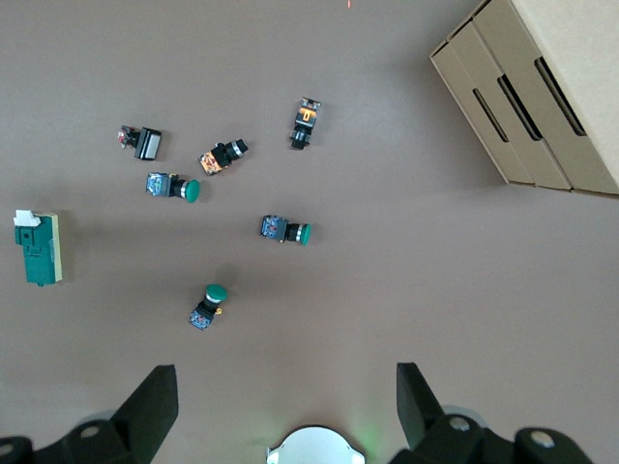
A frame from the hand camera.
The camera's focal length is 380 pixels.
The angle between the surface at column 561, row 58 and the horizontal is 3°.
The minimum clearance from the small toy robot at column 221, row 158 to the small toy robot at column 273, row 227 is 99 mm.
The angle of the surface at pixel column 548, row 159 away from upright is 0°.
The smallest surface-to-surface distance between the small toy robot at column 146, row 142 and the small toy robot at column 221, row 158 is 72 mm.
